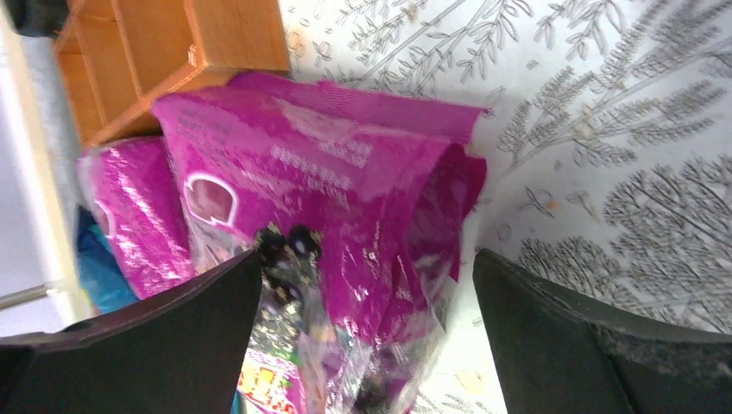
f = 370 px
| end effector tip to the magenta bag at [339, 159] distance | 5 cm |
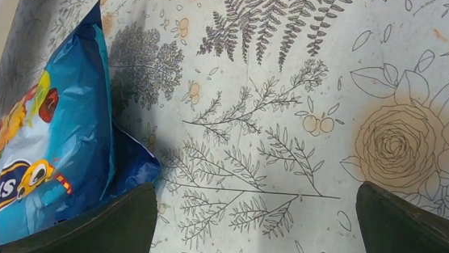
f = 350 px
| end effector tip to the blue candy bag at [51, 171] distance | 18 cm |
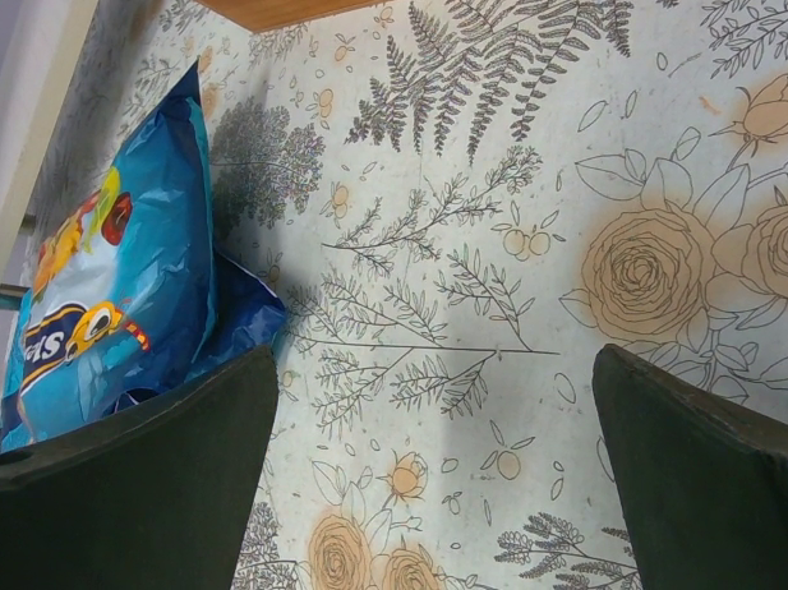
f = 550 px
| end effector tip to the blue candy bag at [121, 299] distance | 19 cm |
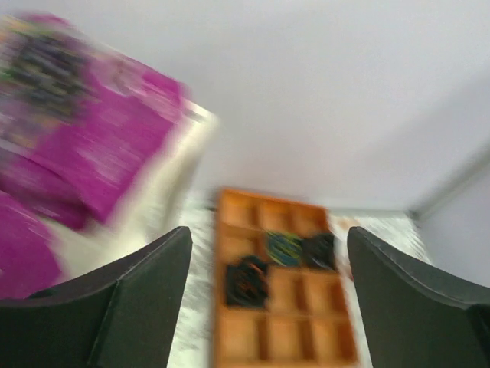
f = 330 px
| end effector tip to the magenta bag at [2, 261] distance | 14 cm |
